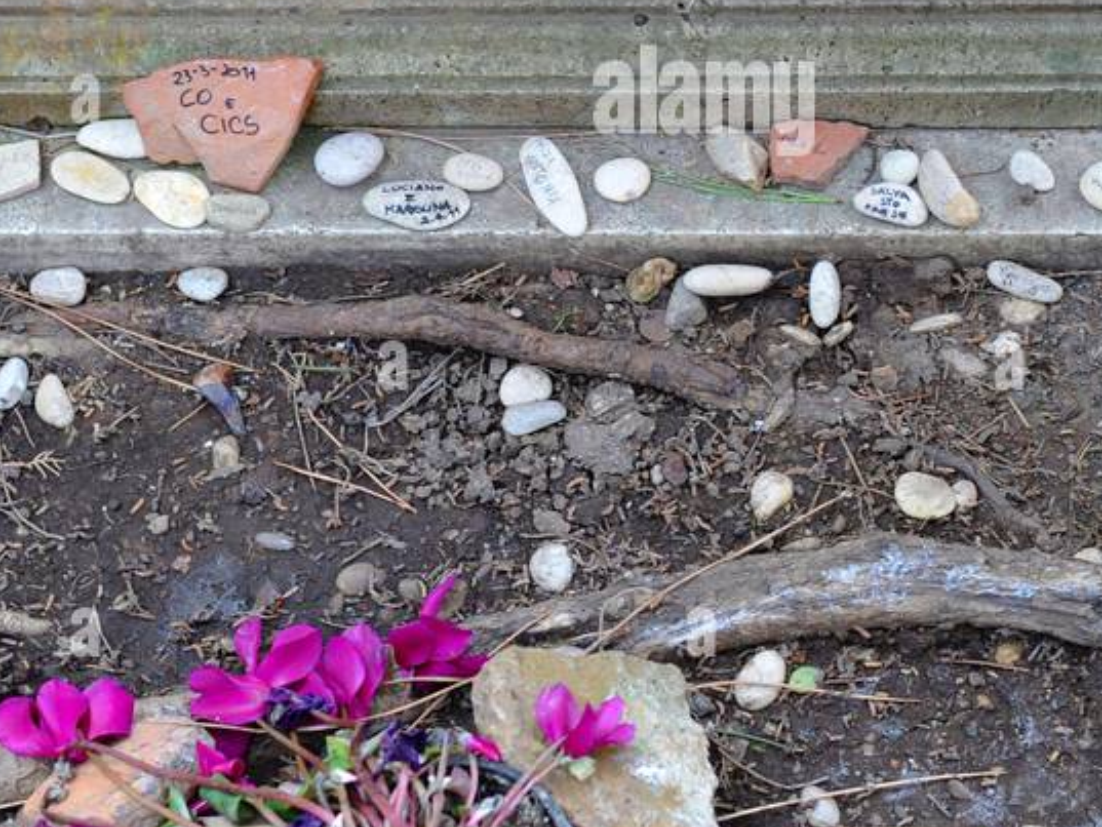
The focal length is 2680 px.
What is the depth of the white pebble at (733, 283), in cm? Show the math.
Opposite edges: (679, 281), (774, 281)
Actual span ≈ 11.2 cm
Span in pixels = 774 - 679 = 95 px
Depth = focal length · actual span / span in pixels = 2680 · 11.2 / 95 = 316.0 cm
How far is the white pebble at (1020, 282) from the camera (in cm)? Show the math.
Opposite edges: (985, 269), (1064, 295)
Actual span ≈ 9.9 cm
Span in pixels = √((1064 - 985)² + (295 - 269)²) = 83 px
Depth = focal length · actual span / span in pixels = 2680 · 9.9 / 83 = 319.7 cm
